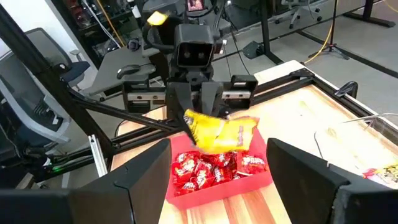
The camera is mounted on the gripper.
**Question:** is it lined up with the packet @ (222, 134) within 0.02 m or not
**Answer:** No.

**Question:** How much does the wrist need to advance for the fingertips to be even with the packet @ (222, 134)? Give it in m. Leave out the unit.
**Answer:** 0.074

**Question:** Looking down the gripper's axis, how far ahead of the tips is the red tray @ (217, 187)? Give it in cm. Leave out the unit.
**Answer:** 24.4

